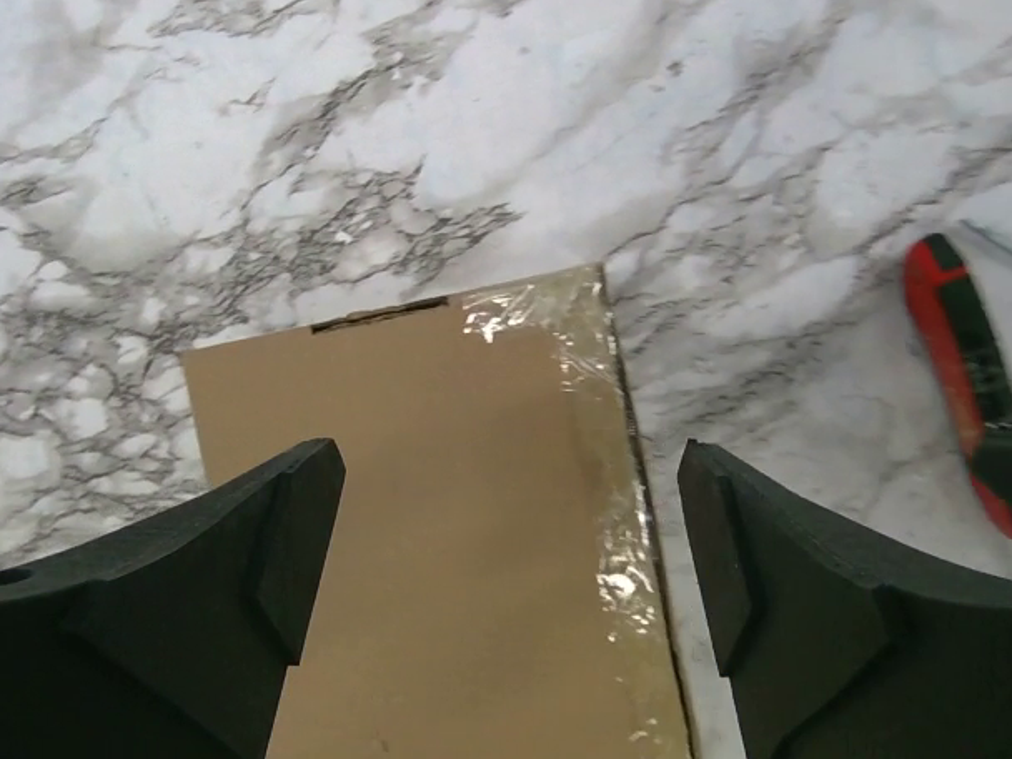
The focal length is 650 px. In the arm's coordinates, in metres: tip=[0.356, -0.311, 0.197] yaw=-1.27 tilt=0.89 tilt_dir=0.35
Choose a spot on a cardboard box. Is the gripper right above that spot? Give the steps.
Cardboard box: at (490, 631)
Where the gripper would land: (541, 424)
Offset right in the picture ≈ -0.022 m
Offset up in the picture ≈ -0.086 m
Picture right, in the arm's axes = (cos(yaw), sin(yaw)) = (cos(-1.27), sin(-1.27)) = (0.296, -0.955)
Picture up, in the arm's axes = (-sin(yaw), cos(yaw)) = (0.955, 0.296)
Move = offset right × picture right + offset up × picture up = -0.022 × (0.296, -0.955) + (-0.086) × (0.955, 0.296) = (-0.089, -0.004) m
New position = tip + move = (0.356, -0.311) + (-0.089, -0.004) = (0.267, -0.315) m
Length of the move = √((-0.089)² + (-0.004)²) = 0.089 m
Lined up (within 0.02 m)? 0.089 ≥ 0.02, so no
